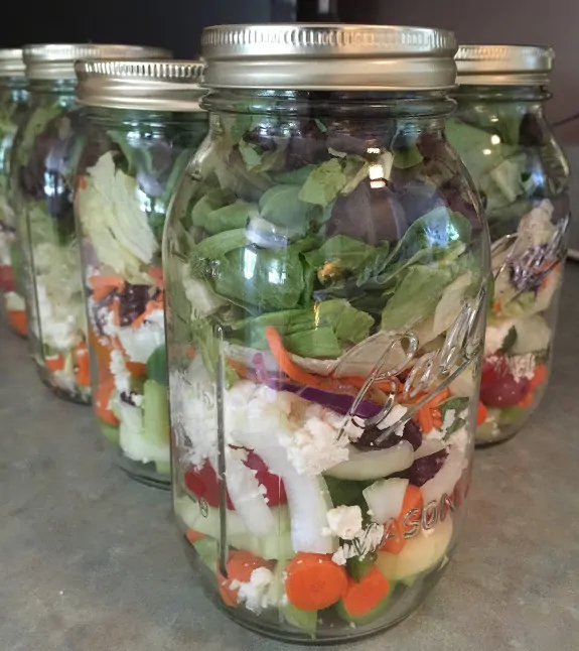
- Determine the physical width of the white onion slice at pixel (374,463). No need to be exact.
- 8 millimeters.
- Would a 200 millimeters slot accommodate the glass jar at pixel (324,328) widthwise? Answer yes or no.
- Yes.
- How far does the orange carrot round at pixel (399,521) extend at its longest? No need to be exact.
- 22 millimeters.
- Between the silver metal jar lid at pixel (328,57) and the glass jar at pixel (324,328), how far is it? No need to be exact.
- 76 millimeters.
